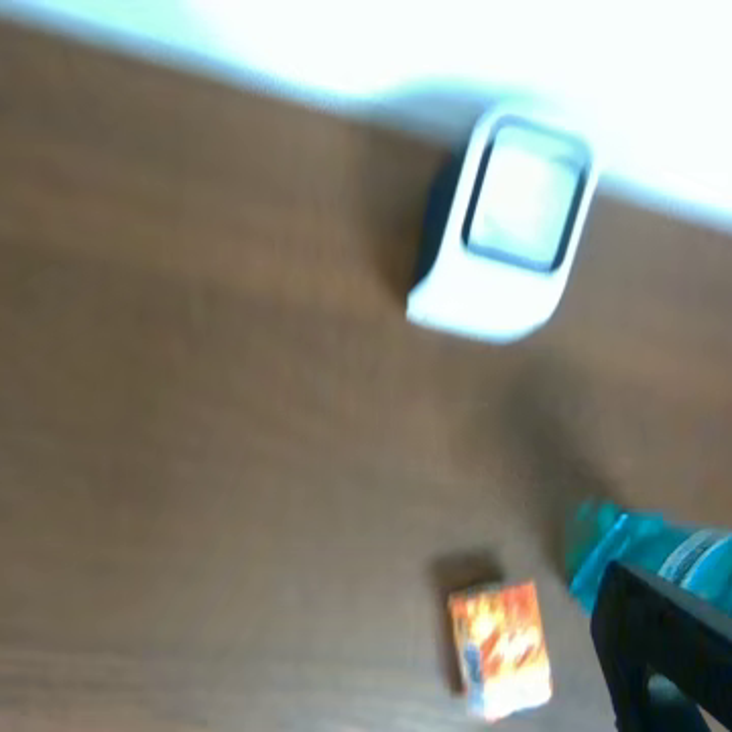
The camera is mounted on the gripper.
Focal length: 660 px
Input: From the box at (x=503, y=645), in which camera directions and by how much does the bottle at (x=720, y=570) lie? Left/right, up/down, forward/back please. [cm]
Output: 10.2 to the right; 6.4 up; 5.4 back
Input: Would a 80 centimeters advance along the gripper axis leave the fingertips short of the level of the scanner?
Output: No
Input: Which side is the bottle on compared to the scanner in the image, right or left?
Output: right
